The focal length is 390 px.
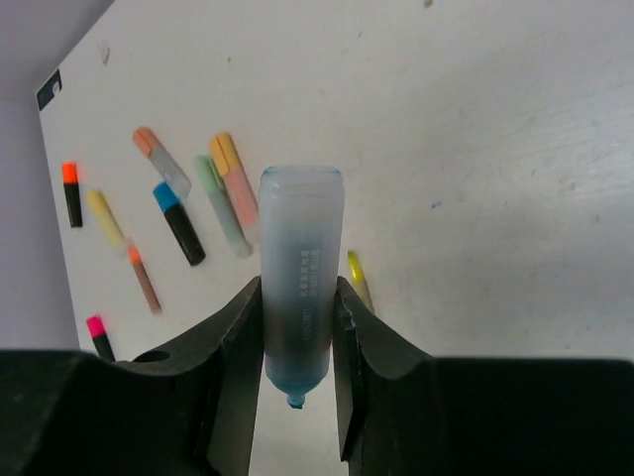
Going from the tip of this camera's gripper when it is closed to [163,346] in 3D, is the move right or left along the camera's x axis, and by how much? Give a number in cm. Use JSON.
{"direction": "left", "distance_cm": 2.7}

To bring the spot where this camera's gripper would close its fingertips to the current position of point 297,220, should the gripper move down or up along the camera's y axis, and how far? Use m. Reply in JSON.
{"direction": "up", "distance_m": 0.023}

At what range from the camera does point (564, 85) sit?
0.23 metres

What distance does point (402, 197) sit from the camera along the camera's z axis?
0.29 m

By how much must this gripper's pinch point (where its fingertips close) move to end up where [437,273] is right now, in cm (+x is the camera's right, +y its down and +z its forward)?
(9.4, 0.5, 13.3)

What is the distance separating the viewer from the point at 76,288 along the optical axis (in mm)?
684

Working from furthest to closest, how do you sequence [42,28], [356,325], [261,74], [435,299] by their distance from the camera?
1. [42,28]
2. [261,74]
3. [435,299]
4. [356,325]

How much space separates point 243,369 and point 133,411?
51 millimetres

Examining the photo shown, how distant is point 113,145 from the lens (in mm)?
551

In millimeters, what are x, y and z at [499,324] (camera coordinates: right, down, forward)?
(123, 54, 260)

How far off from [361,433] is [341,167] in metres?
0.28

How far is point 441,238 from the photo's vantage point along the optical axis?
0.913ft

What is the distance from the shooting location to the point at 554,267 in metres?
0.24

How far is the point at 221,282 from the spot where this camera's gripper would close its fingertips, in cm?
30.3

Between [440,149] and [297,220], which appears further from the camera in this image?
[440,149]

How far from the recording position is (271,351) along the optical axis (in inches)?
5.12

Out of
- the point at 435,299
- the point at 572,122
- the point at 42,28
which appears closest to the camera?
the point at 572,122

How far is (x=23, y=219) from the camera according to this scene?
0.69m

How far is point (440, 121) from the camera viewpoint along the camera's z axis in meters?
0.27

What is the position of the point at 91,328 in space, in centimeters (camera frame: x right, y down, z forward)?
(-36.4, 13.7, 62.0)

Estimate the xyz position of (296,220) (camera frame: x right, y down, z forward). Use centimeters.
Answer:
(-0.6, -0.6, 10.7)

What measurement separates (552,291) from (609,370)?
238 millimetres

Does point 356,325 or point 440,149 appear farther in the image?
point 440,149

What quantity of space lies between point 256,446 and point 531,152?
394mm

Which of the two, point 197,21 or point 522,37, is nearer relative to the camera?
point 522,37

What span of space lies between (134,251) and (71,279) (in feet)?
0.81

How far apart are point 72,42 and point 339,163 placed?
1.717 ft
